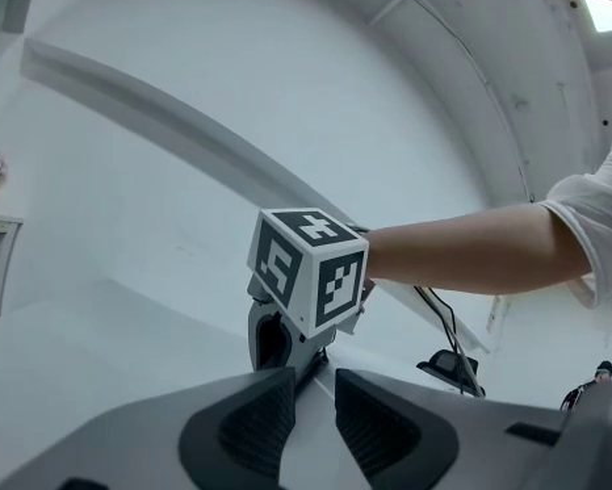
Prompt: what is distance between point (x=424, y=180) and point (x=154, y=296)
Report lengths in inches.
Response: About 63 inches.

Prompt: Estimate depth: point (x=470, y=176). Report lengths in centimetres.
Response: About 150 centimetres.

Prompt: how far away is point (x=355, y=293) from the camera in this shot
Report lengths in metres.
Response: About 0.15 metres.

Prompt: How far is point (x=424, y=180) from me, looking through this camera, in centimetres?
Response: About 117 centimetres.

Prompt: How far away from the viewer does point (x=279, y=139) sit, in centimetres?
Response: About 78 centimetres.

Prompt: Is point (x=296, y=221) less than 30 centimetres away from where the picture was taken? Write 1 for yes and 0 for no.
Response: 1

